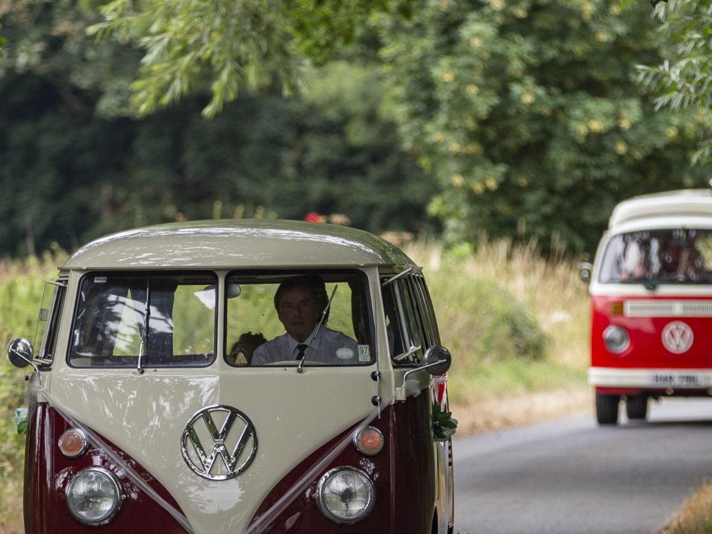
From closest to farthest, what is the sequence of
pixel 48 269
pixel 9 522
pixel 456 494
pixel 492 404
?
1. pixel 9 522
2. pixel 456 494
3. pixel 48 269
4. pixel 492 404

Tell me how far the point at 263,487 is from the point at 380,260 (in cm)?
164

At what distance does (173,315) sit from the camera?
59.0 feet

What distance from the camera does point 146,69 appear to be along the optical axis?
4625 cm

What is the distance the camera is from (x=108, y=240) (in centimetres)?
1821

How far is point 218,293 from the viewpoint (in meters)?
17.8

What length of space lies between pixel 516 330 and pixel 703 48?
3532 cm

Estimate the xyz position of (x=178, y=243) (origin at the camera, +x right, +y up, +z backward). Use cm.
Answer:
(-86, 11, -1806)

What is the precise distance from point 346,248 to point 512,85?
189ft

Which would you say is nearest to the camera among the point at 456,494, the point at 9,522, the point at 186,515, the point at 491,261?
the point at 186,515

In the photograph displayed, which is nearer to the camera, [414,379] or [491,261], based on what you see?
[414,379]

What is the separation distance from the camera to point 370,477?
16.9m

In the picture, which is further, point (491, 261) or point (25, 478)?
point (491, 261)

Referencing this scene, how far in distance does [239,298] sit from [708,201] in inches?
1183

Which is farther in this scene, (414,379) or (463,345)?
(463,345)

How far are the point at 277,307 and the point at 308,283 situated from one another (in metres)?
0.20

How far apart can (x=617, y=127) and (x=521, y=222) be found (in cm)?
291

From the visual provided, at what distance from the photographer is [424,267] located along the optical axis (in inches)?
2470

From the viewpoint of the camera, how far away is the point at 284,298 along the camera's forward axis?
17.9 m

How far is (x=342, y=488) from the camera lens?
665 inches

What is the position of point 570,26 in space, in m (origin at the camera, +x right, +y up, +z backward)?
(4.35, 4.89, -76.03)

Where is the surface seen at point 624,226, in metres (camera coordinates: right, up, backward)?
(3.48, 0.53, -48.38)

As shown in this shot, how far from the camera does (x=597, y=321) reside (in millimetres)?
48150
